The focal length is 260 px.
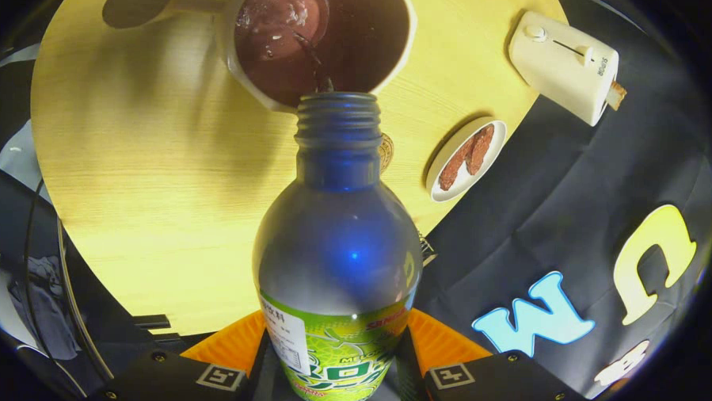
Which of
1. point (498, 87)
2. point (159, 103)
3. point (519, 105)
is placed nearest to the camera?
point (159, 103)

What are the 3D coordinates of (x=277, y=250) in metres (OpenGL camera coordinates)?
(-0.025, -0.018, -0.078)

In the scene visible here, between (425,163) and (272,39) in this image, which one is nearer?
(272,39)

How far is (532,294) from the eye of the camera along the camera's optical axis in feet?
1.73

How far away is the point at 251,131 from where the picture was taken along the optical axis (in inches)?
7.82

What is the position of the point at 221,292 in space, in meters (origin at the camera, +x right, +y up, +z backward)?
(-0.214, -0.171, -0.352)

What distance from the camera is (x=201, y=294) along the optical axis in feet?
1.08

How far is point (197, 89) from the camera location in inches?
5.80

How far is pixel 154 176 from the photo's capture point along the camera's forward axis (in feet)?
0.57

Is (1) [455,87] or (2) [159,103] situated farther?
(1) [455,87]

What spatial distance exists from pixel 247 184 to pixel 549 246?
26.36 inches

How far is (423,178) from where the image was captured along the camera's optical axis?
40.8 centimetres

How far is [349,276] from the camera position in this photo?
7.3cm

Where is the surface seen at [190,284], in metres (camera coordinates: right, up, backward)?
(-0.236, -0.140, -0.300)

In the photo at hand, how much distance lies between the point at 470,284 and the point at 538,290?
210mm

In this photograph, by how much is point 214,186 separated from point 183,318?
1.172ft

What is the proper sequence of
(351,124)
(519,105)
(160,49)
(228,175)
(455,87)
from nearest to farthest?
(351,124), (160,49), (228,175), (455,87), (519,105)

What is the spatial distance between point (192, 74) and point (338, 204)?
16.2 centimetres

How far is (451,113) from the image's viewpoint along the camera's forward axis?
319 mm

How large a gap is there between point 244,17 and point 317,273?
0.17 meters

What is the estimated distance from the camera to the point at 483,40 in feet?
0.79

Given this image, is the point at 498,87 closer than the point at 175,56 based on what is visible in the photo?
No

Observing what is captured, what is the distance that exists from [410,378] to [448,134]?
0.35 meters
